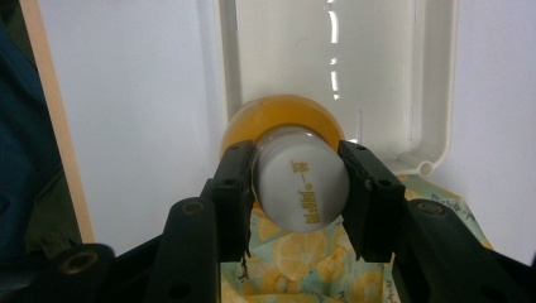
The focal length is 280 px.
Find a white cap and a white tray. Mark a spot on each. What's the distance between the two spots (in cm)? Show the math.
White cap: at (302, 183), depth ≈ 8.8 cm
White tray: at (298, 43), depth ≈ 25.7 cm
Gap across the image ≈ 11.3 cm
Depth gap = 25.7 − 8.8 = 16.9 cm
Total distance = √(gap across the image² + depth gap²) = √(11.3² + 16.9²) = 20.3 cm
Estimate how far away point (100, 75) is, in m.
0.25
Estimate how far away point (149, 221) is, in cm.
27.7
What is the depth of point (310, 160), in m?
0.09
